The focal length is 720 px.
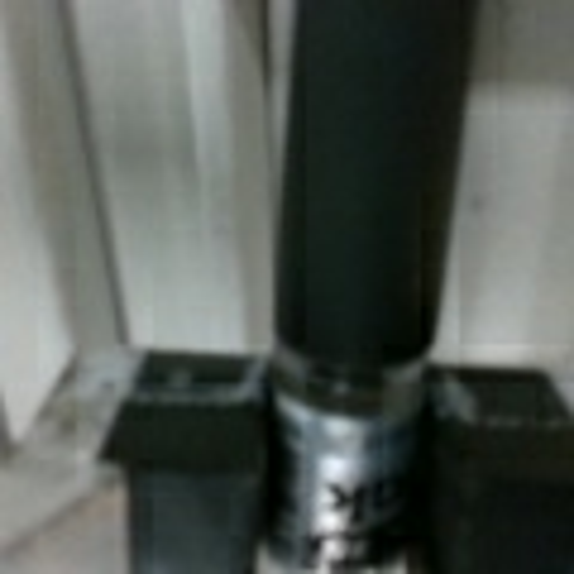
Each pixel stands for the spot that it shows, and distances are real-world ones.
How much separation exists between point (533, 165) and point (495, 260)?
0.016 m

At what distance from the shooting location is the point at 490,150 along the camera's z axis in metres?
0.109

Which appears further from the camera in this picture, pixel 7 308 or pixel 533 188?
pixel 7 308

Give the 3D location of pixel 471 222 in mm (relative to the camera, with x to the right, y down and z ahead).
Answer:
(24, -14, 113)

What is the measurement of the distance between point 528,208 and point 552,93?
0.054 ft

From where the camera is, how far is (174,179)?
0.394 ft

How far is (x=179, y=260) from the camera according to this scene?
0.126 metres

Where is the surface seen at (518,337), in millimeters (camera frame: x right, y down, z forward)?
(33, 4, 118)

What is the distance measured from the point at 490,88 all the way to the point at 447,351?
42mm

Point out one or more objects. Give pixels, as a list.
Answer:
- black pen (361,179)

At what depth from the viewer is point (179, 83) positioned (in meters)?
0.114

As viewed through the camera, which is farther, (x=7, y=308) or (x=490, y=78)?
(x=7, y=308)

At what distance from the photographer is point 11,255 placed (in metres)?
0.135

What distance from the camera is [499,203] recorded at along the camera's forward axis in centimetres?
11.1

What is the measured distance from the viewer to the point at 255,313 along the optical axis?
0.401ft

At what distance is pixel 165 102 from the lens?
4.56 inches
